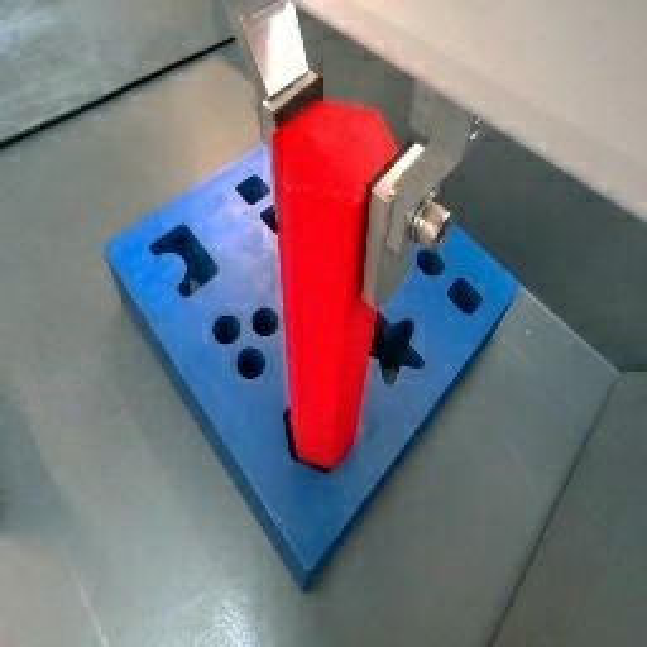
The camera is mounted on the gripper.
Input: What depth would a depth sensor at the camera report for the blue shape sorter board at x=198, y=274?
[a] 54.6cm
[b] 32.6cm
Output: [b]
